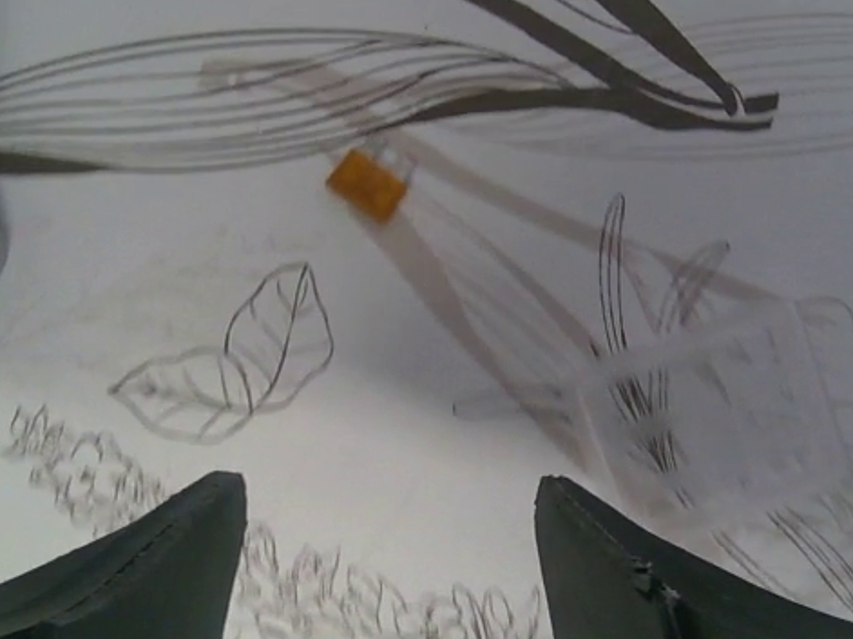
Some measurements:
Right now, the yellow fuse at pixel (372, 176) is 89 millimeters from the gripper tips.
